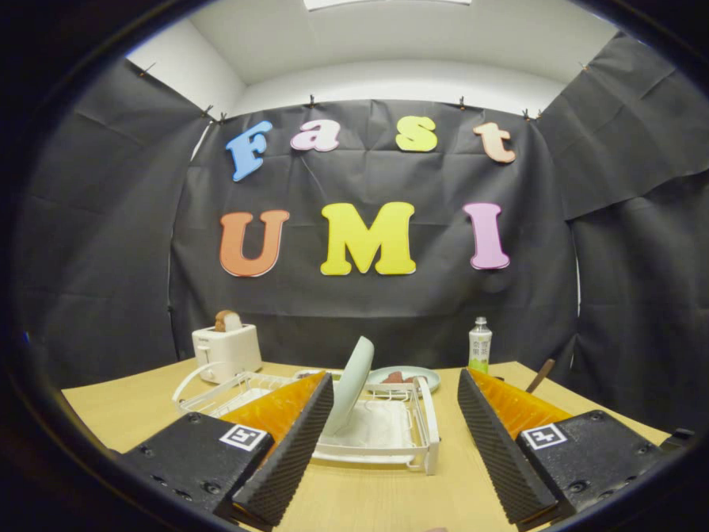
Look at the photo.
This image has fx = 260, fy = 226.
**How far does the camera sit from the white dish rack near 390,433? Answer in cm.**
33.9 centimeters.

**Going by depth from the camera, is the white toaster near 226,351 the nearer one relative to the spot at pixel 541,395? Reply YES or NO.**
NO.

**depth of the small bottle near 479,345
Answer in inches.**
21.4 inches.

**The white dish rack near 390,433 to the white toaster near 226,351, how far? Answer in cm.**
44.5 centimeters.

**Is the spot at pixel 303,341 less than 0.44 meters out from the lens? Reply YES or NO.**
NO.

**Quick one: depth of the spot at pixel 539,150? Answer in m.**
0.902 meters.

